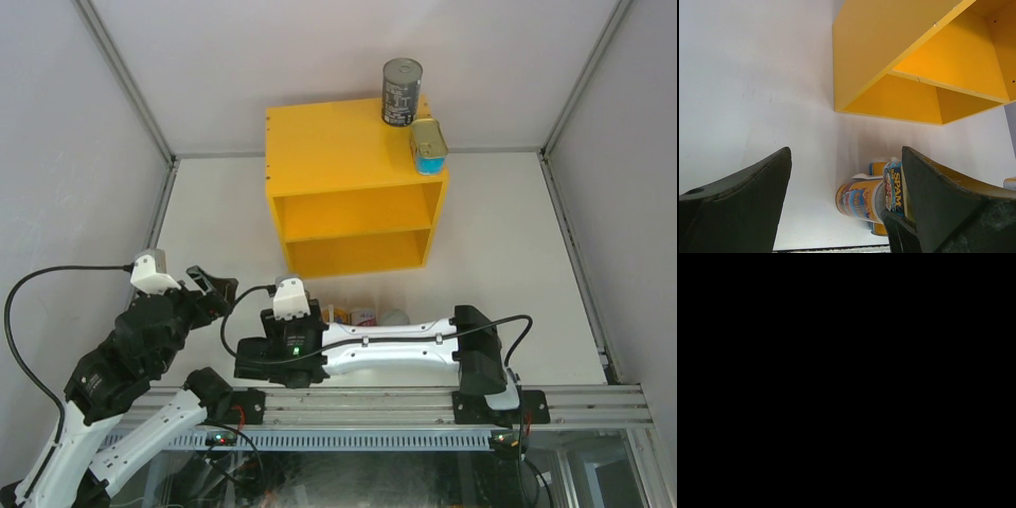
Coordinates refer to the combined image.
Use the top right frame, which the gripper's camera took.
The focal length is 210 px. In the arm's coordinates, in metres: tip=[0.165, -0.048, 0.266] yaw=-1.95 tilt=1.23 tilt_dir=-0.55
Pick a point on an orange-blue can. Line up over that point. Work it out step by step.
Orange-blue can: pixel (858, 200)
Going straight down, the gripper lands at: (784, 177)
Offset right in the image: about 0.102 m
Offset up in the image: about -0.039 m
Image right, in the arm's axes = (cos(yaw), sin(yaw)) = (cos(-1.95), sin(-1.95)) = (-0.370, -0.929)
Image up, in the arm's axes = (-sin(yaw), cos(yaw)) = (0.929, -0.370)
Move = offset right * image right + offset up * image up = 0.102 * (-0.370, -0.929) + (-0.039) * (0.929, -0.370) = (-0.074, -0.080) m
Goal = tip + move = (0.165, -0.048) + (-0.074, -0.080) = (0.091, -0.128) m
Length of the move = sqrt((-0.074)^2 + (-0.080)^2) = 0.109 m
Lined up to begin with (within 0.02 m)? 0.109 >= 0.02, so no
